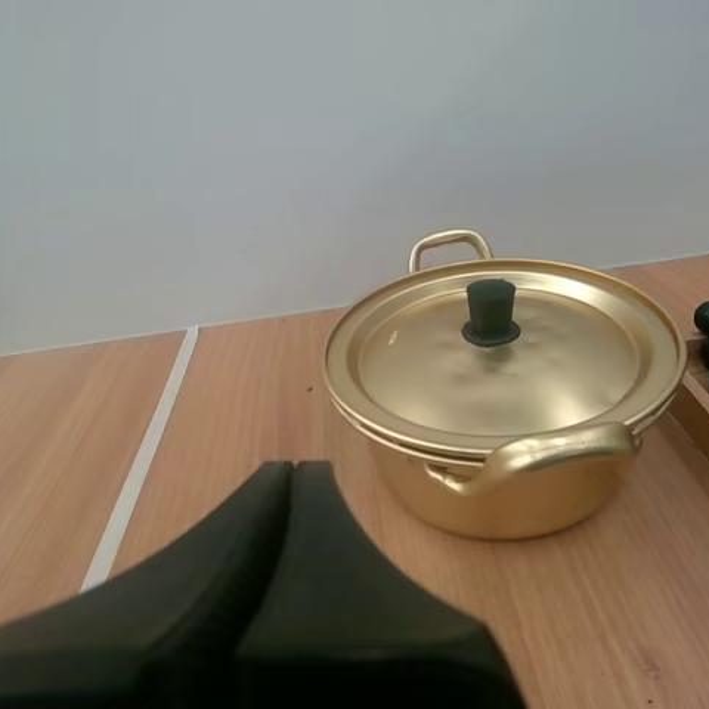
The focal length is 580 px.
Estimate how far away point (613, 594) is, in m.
0.239
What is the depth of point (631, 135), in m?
0.435
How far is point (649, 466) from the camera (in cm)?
29.7
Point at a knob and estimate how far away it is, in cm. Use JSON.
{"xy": [489, 313], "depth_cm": 26.8}
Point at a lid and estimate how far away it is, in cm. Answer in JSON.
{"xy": [553, 370], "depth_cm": 25.5}
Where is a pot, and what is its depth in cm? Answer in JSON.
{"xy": [531, 501], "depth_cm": 23.8}
